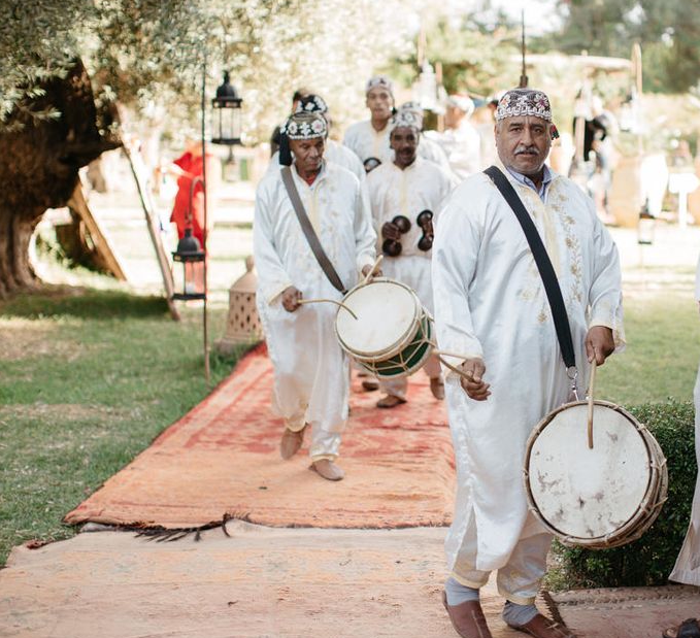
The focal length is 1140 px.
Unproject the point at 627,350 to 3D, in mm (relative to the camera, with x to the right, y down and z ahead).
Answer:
(2542, 293, 10380)

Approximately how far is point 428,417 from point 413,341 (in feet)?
9.31

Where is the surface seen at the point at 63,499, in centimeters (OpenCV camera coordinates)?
(-153, 96, 607)

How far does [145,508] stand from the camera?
5839 millimetres

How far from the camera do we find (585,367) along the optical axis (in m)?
4.10

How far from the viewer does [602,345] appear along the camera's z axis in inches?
154

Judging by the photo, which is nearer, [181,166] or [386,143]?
[386,143]

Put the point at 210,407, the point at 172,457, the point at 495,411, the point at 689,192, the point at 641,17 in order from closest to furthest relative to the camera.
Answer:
the point at 495,411
the point at 172,457
the point at 210,407
the point at 689,192
the point at 641,17

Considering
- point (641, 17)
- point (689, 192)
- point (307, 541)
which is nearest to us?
point (307, 541)

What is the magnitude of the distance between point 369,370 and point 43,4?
14.3ft

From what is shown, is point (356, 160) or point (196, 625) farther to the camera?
point (356, 160)

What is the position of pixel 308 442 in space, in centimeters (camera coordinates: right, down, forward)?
(-27, 80, 736)

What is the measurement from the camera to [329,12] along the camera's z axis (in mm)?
13841

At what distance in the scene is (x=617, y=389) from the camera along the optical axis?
8737mm

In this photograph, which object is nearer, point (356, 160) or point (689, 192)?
point (356, 160)

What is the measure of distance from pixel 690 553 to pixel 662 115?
32.6 metres

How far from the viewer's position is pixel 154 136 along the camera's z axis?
93.3 ft

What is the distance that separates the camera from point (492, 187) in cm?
406

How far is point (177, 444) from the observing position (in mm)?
7207

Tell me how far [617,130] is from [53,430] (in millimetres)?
18980

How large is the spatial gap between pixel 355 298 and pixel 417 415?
2.62 m

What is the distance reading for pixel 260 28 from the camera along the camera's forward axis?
12.3 metres

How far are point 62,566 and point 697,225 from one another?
20.9 metres
